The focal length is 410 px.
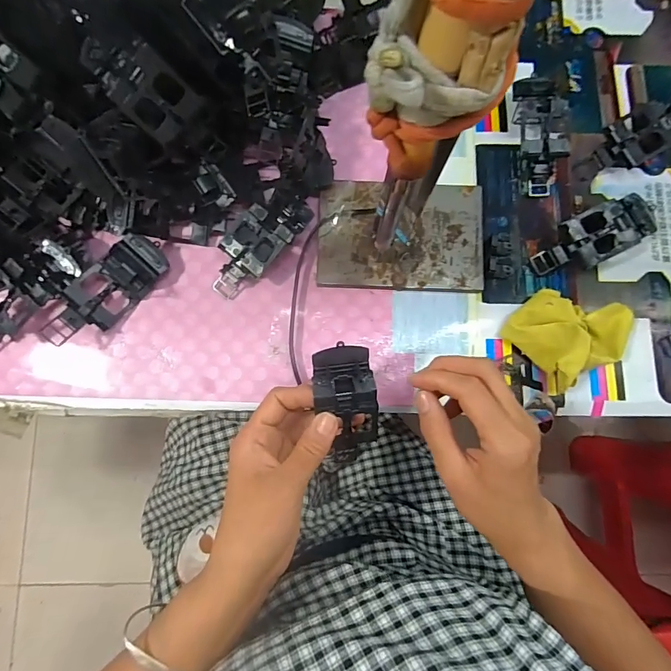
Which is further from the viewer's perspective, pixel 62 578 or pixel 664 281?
pixel 62 578

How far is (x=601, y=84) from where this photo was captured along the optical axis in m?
0.409

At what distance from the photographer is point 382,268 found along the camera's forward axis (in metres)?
0.367

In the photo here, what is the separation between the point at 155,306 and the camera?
0.366 m

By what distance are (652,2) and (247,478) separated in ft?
1.957

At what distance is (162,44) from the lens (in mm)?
298

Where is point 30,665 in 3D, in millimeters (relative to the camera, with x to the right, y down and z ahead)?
(-751, 814, 1007)

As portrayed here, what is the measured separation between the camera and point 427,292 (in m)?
0.373

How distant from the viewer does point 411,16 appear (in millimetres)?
148

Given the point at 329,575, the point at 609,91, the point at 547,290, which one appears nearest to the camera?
the point at 329,575

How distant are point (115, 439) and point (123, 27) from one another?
1.079 m

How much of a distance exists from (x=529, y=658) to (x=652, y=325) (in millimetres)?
307

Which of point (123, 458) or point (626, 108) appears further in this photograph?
point (123, 458)

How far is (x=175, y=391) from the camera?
360mm

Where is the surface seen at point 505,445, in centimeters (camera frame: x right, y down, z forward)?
(10.5, 6.8, 25.2)

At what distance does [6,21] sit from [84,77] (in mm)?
52

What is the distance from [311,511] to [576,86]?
19.67 inches

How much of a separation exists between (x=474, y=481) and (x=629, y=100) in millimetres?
401

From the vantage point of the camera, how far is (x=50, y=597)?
1.047m

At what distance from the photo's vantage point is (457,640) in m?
0.239

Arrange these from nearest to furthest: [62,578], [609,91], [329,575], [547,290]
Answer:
[329,575]
[547,290]
[609,91]
[62,578]

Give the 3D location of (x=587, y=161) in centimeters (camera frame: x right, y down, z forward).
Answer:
(24.5, -16.9, 39.8)

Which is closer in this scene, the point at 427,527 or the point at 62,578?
the point at 427,527
